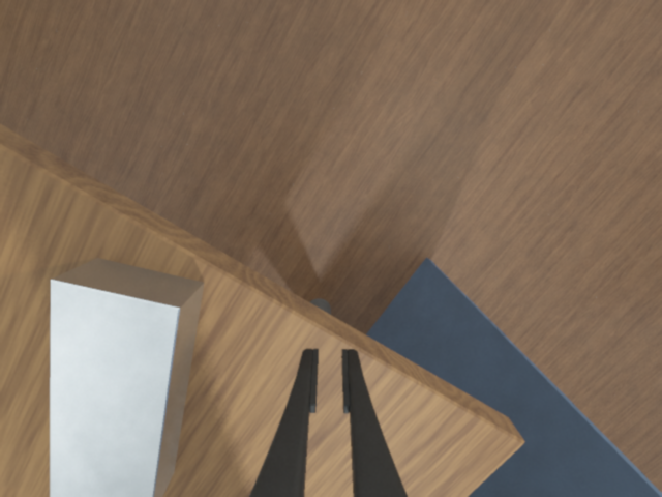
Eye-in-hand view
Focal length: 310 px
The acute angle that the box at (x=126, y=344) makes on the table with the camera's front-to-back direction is 18 deg.
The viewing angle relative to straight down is 17 deg.
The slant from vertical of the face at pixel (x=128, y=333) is 90 deg.
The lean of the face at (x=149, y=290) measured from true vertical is 0 deg.
